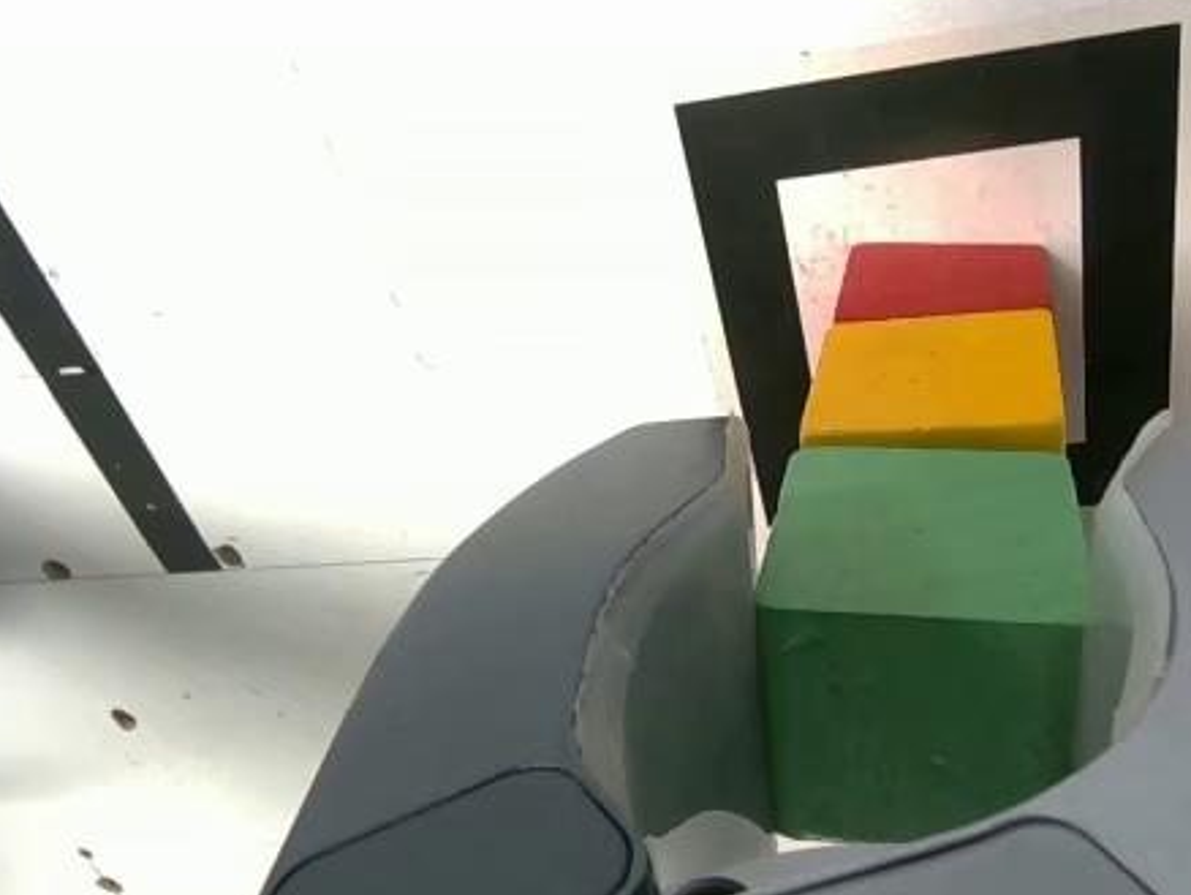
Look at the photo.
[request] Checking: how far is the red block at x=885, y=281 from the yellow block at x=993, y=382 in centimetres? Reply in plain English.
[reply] Best guess: 5.1 centimetres.
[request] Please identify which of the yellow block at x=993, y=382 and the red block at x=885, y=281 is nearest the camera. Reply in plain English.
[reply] The yellow block sits closer.
